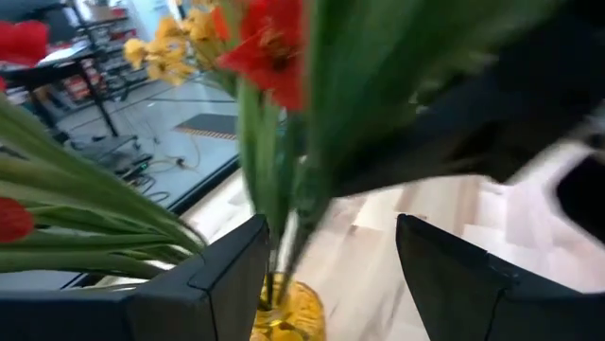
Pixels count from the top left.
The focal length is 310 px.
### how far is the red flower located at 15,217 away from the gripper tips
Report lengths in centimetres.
8.6

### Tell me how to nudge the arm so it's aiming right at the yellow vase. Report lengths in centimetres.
1.8 to the left / 11.3 down

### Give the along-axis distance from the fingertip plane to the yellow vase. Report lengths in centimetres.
6.6

